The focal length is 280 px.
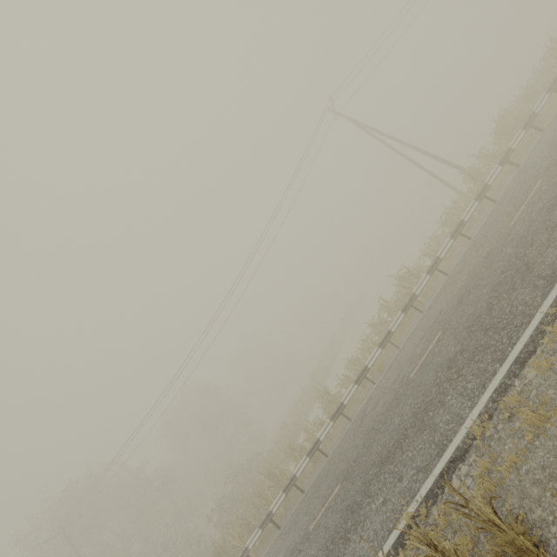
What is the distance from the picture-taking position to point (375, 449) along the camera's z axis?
8109 mm

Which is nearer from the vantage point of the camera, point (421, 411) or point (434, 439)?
point (434, 439)

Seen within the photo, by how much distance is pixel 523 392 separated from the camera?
4773mm

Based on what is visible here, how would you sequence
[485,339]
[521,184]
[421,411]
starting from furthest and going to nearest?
1. [521,184]
2. [421,411]
3. [485,339]

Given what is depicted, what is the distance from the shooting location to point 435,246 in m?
16.2

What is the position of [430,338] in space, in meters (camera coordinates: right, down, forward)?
(5.15, 2.02, 9.44)

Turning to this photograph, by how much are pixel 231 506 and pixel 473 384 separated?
27798 millimetres

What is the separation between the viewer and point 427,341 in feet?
31.0

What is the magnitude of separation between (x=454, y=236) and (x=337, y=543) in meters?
12.3

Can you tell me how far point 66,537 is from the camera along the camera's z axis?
878 inches

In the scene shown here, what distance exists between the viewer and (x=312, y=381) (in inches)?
1241

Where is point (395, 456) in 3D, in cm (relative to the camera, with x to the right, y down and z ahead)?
(290, 442, 691)

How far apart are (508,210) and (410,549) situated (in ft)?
34.9

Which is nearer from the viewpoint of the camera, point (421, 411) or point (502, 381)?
point (502, 381)

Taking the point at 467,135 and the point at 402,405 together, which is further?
the point at 467,135

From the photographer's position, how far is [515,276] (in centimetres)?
686

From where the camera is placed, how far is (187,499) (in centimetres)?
3162

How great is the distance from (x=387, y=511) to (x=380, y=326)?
1124 centimetres

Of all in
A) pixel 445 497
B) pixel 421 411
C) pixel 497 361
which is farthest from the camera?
pixel 421 411
